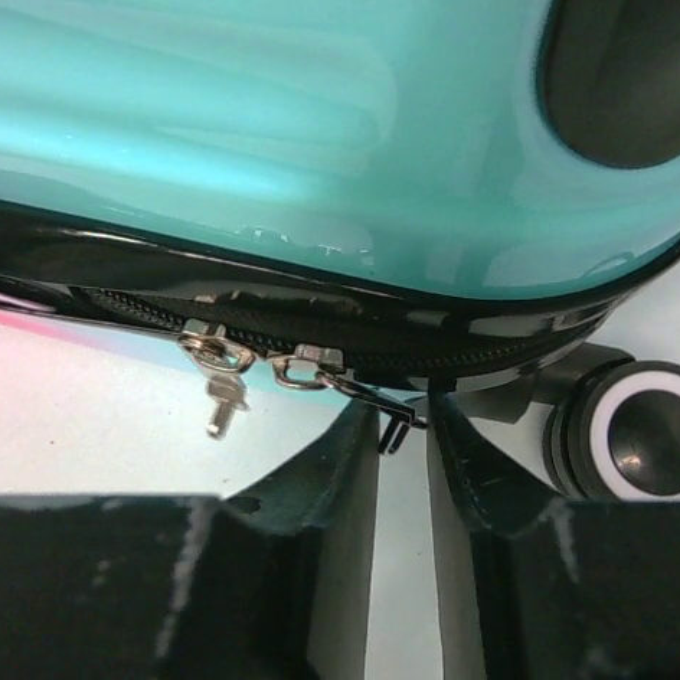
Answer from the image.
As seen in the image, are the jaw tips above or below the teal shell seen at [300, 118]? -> Below.
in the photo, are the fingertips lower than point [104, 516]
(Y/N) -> N.
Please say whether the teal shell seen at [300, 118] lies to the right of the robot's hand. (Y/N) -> N.
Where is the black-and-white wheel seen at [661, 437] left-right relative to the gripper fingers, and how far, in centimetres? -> Right: 10.0 cm.
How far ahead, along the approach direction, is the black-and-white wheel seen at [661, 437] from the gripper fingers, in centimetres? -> 2.7 cm.
